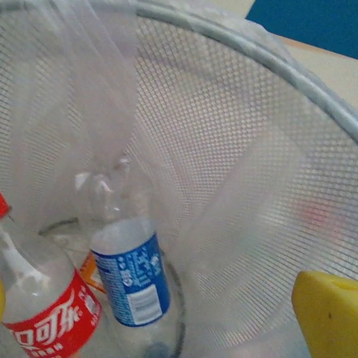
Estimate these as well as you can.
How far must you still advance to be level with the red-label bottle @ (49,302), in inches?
2.8
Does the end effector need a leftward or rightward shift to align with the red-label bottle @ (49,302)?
left
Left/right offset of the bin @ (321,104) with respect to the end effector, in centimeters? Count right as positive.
+8.7
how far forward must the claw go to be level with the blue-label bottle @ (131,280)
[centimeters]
10.8
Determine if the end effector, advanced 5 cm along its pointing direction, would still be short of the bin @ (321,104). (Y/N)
Y.
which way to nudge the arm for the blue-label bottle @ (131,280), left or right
left
